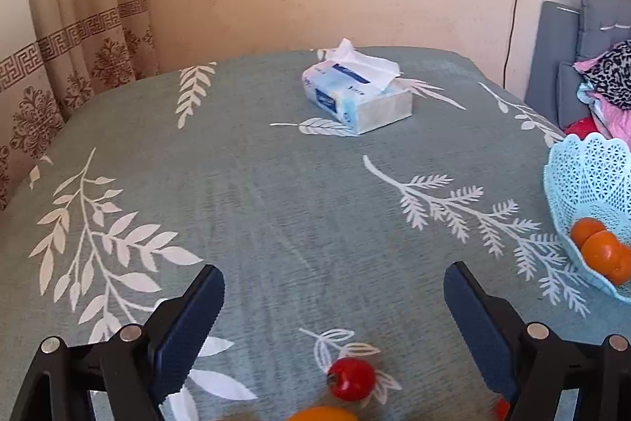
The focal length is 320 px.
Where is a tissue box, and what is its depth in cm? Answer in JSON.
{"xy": [332, 86], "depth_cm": 38.1}
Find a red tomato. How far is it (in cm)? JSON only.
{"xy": [350, 378], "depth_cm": 15.4}
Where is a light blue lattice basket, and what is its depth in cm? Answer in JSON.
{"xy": [592, 177], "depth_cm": 27.5}
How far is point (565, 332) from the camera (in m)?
0.178
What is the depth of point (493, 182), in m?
0.312
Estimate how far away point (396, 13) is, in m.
1.074
